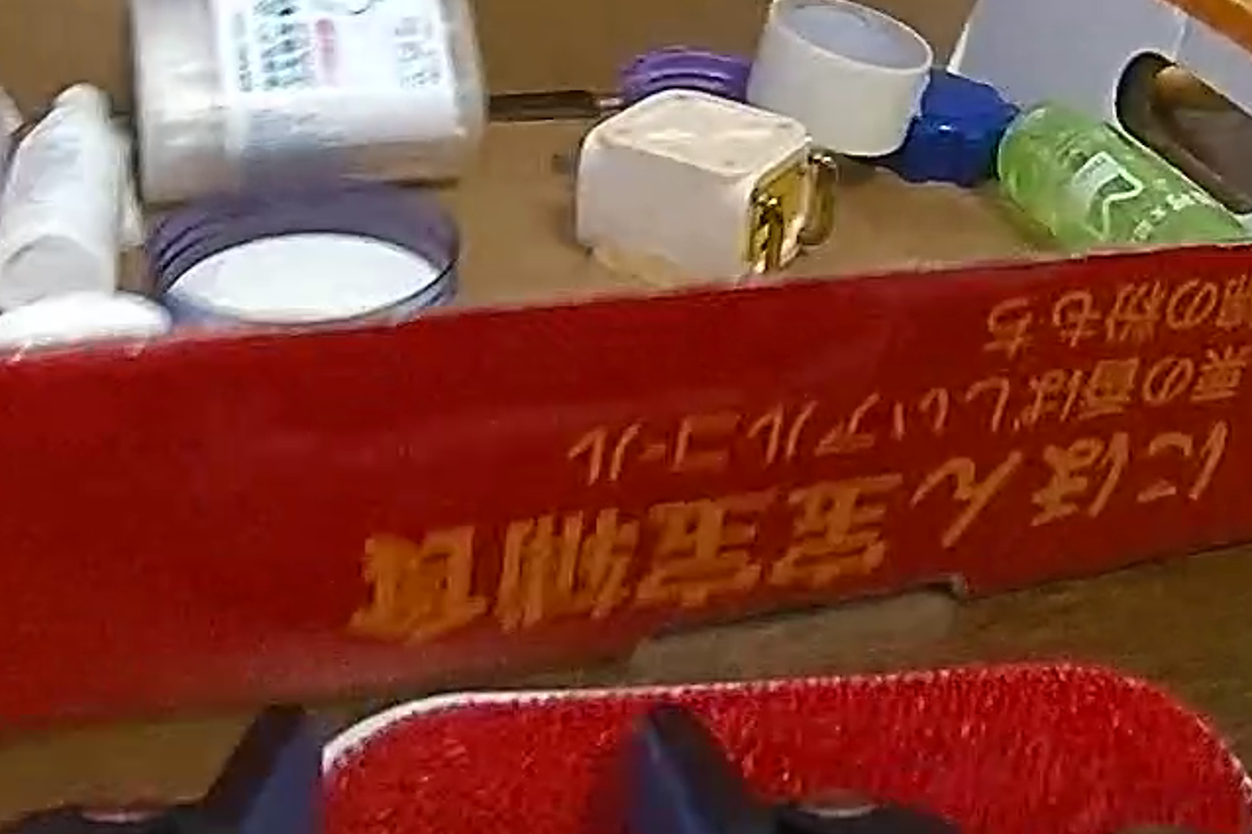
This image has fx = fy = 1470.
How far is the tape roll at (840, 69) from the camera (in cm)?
37.8
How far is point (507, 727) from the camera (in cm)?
15.1
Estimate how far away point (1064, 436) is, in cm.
22.8
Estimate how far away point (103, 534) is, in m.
0.194
